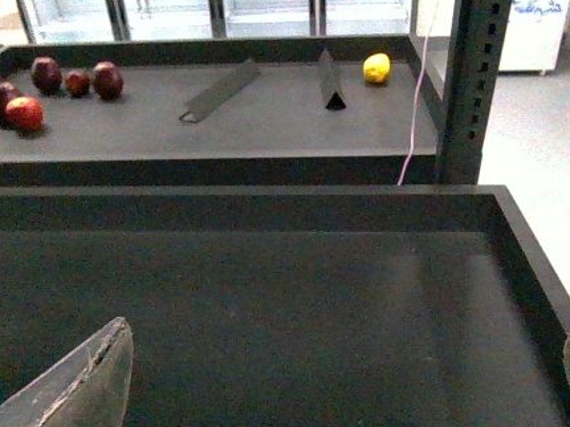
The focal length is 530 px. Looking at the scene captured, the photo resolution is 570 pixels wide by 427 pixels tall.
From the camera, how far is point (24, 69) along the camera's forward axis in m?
1.58

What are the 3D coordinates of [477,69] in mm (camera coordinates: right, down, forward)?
(261, -195, 706)

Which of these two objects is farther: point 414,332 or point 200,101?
point 200,101

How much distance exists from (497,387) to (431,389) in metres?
0.07

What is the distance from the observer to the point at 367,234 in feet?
2.69

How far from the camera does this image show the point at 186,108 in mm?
1264

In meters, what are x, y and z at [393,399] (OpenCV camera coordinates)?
(0.117, 0.201, 0.560)

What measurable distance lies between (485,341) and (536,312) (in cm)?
7.1

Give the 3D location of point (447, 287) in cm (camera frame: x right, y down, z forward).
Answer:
(22.1, 10.0, 70.7)

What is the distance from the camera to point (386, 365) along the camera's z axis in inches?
23.65

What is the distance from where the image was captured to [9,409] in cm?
7.3

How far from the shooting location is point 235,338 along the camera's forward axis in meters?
0.64

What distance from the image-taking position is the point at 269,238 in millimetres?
821

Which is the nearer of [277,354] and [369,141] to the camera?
[277,354]

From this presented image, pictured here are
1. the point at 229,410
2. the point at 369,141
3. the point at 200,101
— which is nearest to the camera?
the point at 229,410

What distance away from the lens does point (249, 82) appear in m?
1.41

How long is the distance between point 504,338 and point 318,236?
1.018 ft

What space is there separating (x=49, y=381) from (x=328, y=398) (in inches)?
20.65

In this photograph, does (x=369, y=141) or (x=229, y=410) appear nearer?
(x=229, y=410)

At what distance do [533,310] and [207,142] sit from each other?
71.6 centimetres

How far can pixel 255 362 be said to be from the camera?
613 millimetres

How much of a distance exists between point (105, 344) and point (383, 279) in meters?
0.67

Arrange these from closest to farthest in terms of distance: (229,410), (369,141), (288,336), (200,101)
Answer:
(229,410) → (288,336) → (369,141) → (200,101)
